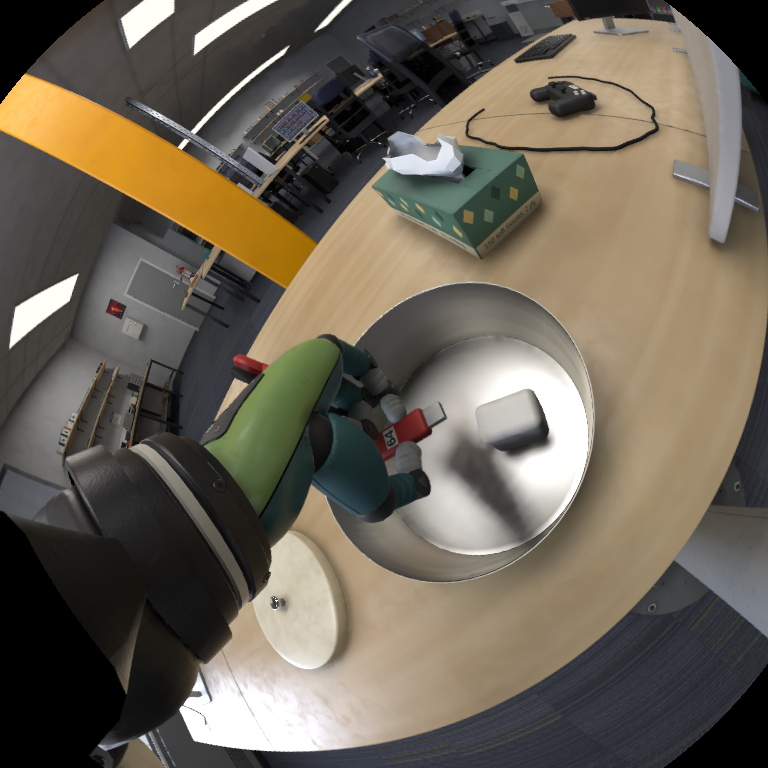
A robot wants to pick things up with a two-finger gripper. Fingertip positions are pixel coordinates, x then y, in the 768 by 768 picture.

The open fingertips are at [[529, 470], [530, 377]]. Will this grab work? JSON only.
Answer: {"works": true}

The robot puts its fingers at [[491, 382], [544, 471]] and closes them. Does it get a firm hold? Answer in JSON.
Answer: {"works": true}

